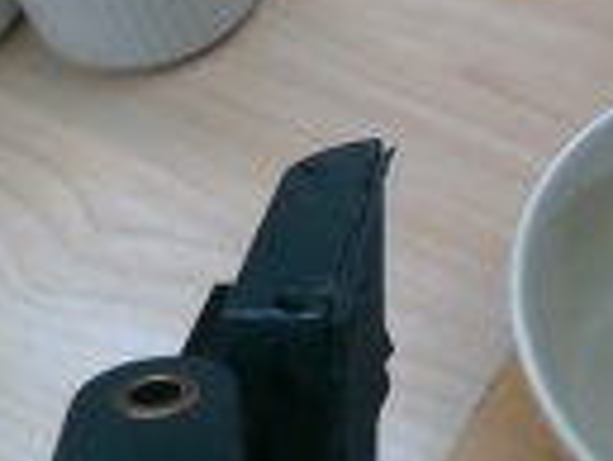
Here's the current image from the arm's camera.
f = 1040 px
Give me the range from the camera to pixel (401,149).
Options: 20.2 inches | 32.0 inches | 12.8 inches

12.8 inches

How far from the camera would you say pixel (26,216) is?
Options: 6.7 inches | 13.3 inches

13.3 inches

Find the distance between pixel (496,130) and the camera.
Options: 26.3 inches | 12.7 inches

12.7 inches

